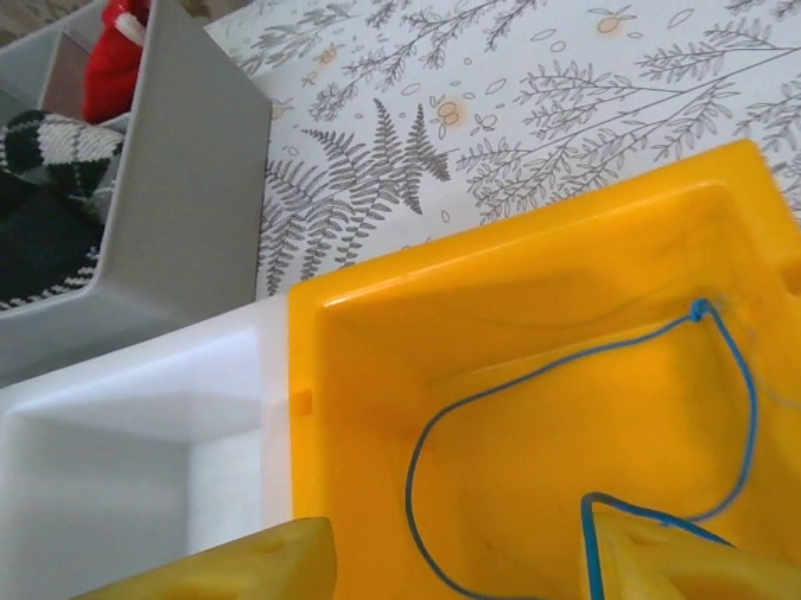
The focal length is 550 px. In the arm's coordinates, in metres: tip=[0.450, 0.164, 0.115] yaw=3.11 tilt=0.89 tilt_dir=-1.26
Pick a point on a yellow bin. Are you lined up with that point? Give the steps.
Yellow bin: pixel (530, 237)
Going straight down, the gripper lands at: (566, 546)
Offset right in the picture ≈ 0.013 m, ignoring height (the point only appears left of the landing spot because of the viewpoint)
Offset up in the picture ≈ 0.067 m
Picture right, in the arm's axes = (cos(yaw), sin(yaw)) = (cos(3.11), sin(3.11)) = (-1.000, 0.032)
Picture up, in the arm's axes = (-sin(yaw), cos(yaw)) = (-0.032, -1.000)
Move = offset right × picture right + offset up × picture up = 0.013 × (-1.000, 0.032) + 0.067 × (-0.032, -1.000) = (-0.015, -0.067) m
Target = tip + move = (0.450, 0.164) + (-0.015, -0.067) = (0.435, 0.097) m
Length of the move = √((-0.015)² + (-0.067)²) = 0.069 m
Lined up (within 0.02 m)? 0.069 ≥ 0.02, so no
